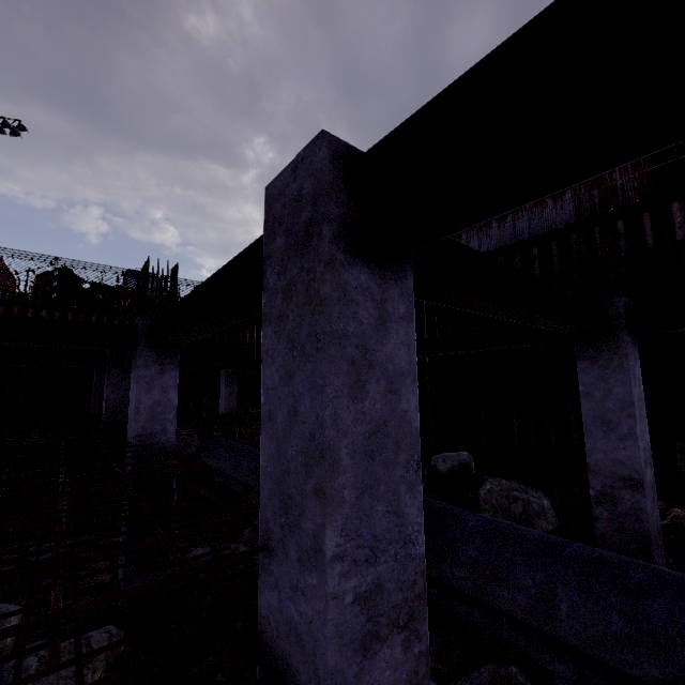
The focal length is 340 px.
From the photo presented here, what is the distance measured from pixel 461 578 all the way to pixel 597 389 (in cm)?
343

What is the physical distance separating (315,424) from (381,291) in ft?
2.39

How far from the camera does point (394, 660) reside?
151 centimetres

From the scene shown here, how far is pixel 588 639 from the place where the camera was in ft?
7.55

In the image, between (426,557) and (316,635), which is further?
(426,557)

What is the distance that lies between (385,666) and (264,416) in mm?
1222

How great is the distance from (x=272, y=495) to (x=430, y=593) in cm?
336

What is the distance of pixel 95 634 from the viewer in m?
3.85

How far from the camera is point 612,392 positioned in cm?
469

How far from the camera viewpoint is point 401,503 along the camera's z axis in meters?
1.64

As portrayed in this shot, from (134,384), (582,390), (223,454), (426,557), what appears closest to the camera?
(426,557)

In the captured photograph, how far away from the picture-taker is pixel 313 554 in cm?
142

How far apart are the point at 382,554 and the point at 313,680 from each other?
522 millimetres

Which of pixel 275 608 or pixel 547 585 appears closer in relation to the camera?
pixel 275 608

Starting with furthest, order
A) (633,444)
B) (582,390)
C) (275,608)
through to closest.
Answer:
1. (582,390)
2. (633,444)
3. (275,608)

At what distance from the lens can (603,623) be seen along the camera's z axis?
7.32 ft

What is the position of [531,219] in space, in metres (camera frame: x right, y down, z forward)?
(6.98, -4.53, 12.65)

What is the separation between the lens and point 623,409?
459 cm

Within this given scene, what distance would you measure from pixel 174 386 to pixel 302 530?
4901 mm

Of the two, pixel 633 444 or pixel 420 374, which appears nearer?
pixel 633 444

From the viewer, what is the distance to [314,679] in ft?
4.46

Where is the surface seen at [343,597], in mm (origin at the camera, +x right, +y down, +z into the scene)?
(2, 1028, 1379)

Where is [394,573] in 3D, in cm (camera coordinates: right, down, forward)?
(24, 105, 157)
